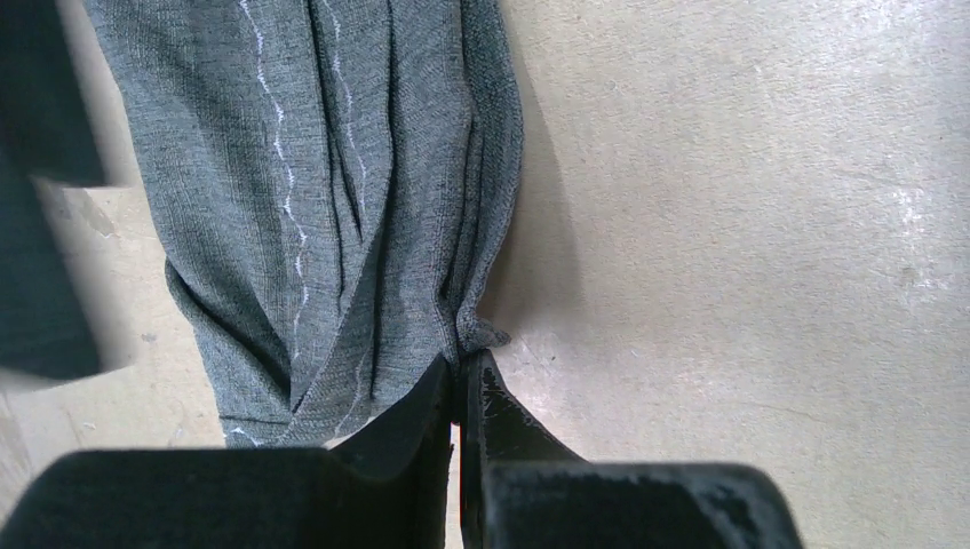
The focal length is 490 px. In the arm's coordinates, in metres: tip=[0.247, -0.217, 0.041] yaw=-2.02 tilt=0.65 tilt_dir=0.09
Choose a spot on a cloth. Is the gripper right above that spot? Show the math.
Cloth: pixel (325, 114)
Where the gripper would land: (493, 335)
Offset right in the image: about -0.060 m
Offset up in the image: about 0.072 m
Image right, in the arm's axes = (cos(yaw), sin(yaw)) = (cos(-2.02), sin(-2.02)) = (-0.434, -0.901)
Image up, in the arm's axes = (-sin(yaw), cos(yaw)) = (0.901, -0.434)
Move = offset right * image right + offset up * image up = -0.060 * (-0.434, -0.901) + 0.072 * (0.901, -0.434) = (0.091, 0.023) m
New position = tip + move = (0.247, -0.217) + (0.091, 0.023) = (0.338, -0.194) m
Distance to move = sqrt(0.091^2 + 0.023^2) = 0.094 m
Lined up (within 0.02 m)? 0.094 >= 0.02, so no
